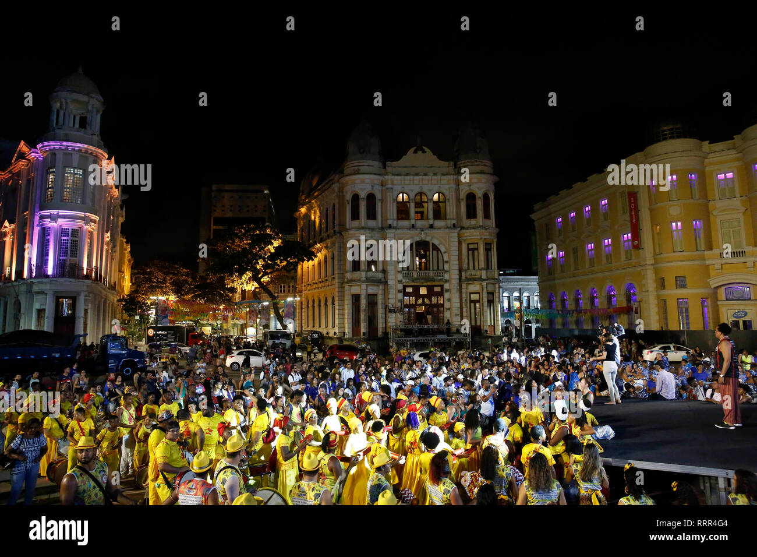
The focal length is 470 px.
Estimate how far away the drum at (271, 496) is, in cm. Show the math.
Edge pixels: (254, 492), (288, 503)
True size ≈ 33.8 cm
Size in pixels = √((288 - 254)² + (503 - 492)²) = 36 px
Distance from the camera = focal length · true size / size in pixels = 470 · 33.8 / 36 = 441.3 cm
